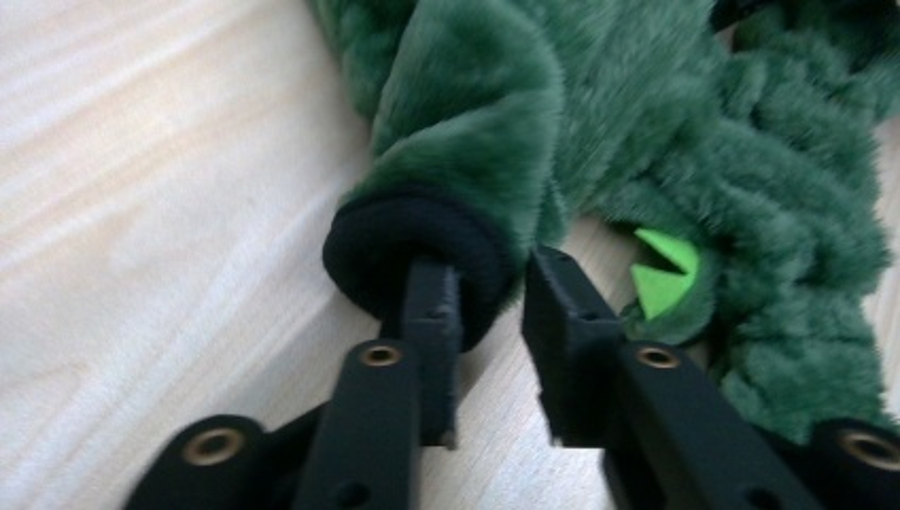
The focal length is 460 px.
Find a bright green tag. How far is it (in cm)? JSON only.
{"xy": [663, 279], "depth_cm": 12.2}
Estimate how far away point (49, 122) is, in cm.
12.0
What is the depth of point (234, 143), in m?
0.13
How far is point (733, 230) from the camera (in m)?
0.12
